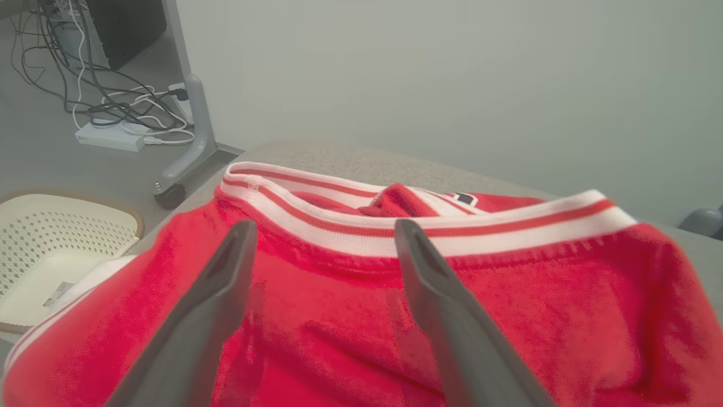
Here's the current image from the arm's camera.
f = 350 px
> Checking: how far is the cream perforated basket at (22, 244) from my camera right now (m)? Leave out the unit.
0.582
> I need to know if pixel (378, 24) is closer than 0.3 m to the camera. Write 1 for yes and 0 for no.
0
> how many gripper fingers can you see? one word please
two
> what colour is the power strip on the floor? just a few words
white
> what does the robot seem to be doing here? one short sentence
it seems to be handling a piece of clothing, maybe to fold it or put it in the basket.
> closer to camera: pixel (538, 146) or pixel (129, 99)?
pixel (538, 146)
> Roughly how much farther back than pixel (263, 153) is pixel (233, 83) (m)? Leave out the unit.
0.333
